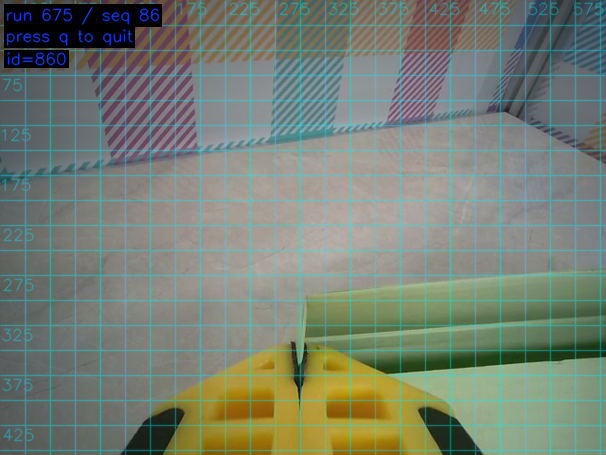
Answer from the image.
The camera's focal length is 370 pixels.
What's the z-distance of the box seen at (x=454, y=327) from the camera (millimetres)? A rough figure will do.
Roughly 106 mm.
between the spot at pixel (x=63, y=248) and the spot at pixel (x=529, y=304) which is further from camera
The spot at pixel (x=63, y=248).
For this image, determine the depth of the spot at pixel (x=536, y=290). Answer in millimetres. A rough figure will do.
Roughly 105 mm.
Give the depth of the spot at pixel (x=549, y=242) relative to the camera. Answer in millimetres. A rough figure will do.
Roughly 328 mm.
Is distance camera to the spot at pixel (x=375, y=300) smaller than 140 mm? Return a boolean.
True
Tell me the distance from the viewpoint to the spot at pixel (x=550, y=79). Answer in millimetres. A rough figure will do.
Roughly 565 mm.
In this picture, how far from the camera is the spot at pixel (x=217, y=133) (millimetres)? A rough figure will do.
Roughly 409 mm.
